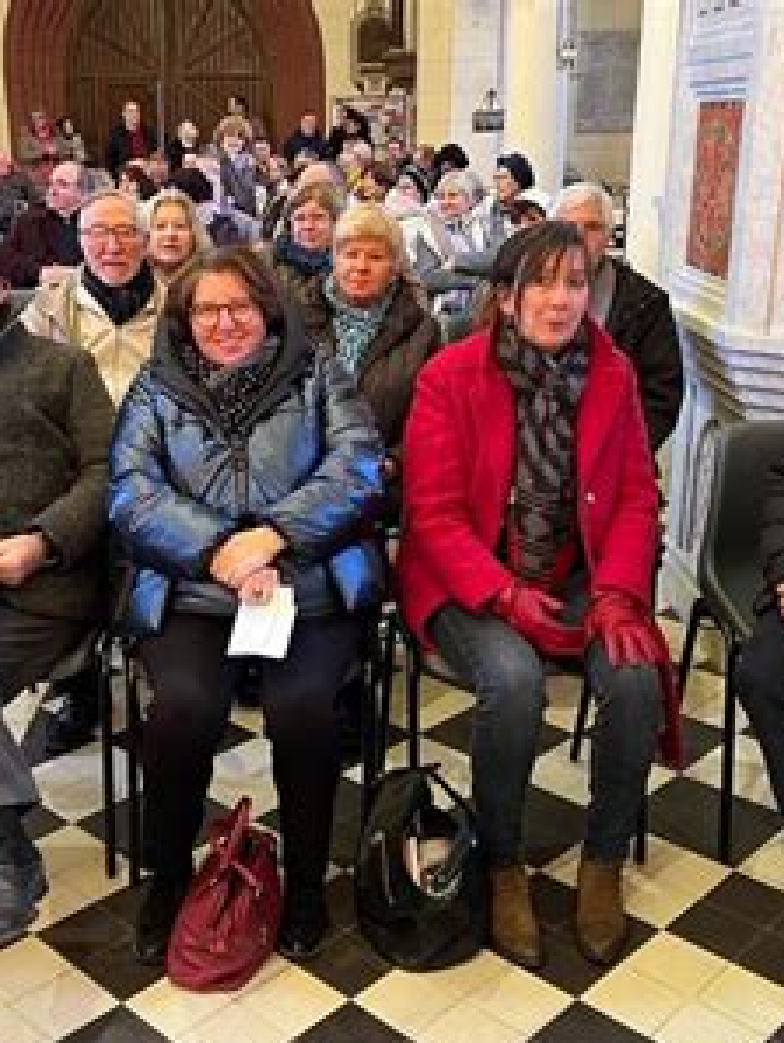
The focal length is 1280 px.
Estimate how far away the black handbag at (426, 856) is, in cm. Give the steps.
Opposite edges: (419, 766), (419, 971)
Physical span: about 38.5 cm
Span in the image = 971 - 766 = 205 px
Distance = focal length * physical span / span in the image = 1280 * 38.5 / 205 = 240.4 cm
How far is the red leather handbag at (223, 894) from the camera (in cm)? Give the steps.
Opposite edges: (250, 800), (176, 986)
Physical span: about 37.0 cm
Span in the image = sqrt((250 - 176)^2 + (986 - 800)^2) = 200 px
Distance = focal length * physical span / span in the image = 1280 * 37.0 / 200 = 236.8 cm
